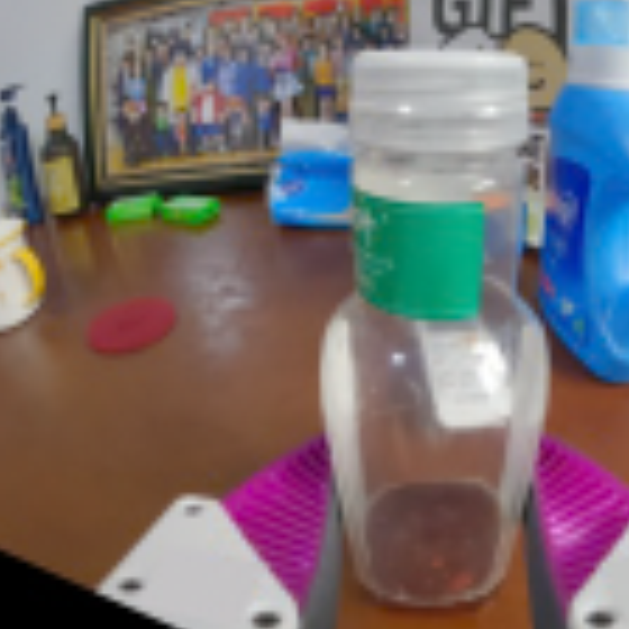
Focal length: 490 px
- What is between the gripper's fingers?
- A clear plastic bottle
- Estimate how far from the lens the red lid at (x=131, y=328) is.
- Somewhere near 47.2 centimeters.
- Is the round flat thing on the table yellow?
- No, it's dark red
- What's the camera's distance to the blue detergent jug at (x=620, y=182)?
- Roughly 26.1 centimeters.
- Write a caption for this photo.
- A robot gripper reaches around a clear bottle on a brown table, with household items and a framed group photo behind.
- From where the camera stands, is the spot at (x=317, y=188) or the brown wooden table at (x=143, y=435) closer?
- That's the brown wooden table.
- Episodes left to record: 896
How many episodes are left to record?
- 896 episodes
